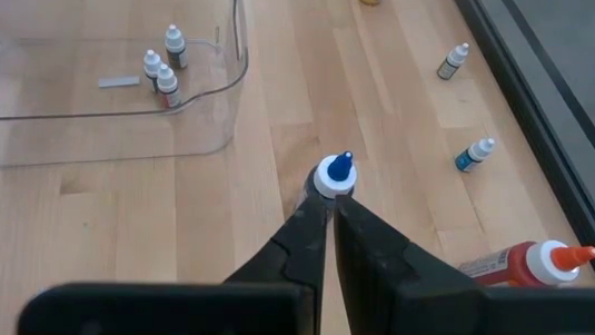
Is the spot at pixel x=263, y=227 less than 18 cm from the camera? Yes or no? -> No.
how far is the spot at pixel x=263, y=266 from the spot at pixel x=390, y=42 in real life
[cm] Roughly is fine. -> That's roughly 43 cm.
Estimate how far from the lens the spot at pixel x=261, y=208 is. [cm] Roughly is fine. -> Somewhere near 31 cm.
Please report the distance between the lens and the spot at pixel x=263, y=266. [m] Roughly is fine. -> Somewhere near 0.06 m.
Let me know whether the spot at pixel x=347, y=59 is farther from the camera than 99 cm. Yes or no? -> No.
